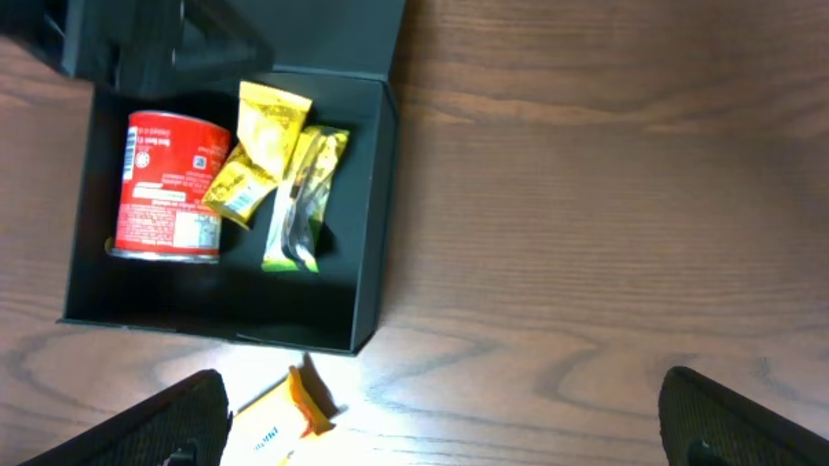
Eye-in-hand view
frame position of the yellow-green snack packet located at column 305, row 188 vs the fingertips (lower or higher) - higher
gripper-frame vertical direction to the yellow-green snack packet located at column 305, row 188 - down
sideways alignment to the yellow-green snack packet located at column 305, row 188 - left 3.9 inches
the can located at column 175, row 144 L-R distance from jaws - left 7.1 inches
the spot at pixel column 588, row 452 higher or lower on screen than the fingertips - lower
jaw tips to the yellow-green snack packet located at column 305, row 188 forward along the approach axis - 9.6 inches
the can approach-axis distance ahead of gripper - 9.0 inches
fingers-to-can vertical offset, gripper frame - up 0.2 inches
